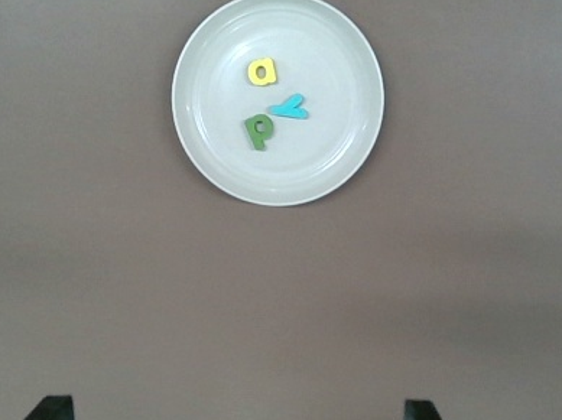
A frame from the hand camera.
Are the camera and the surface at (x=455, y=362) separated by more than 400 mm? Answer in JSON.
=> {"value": true}
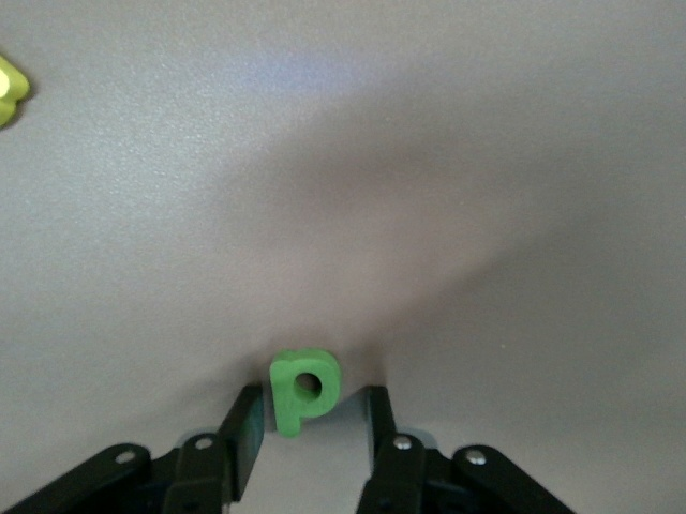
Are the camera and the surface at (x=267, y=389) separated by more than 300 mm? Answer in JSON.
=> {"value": false}
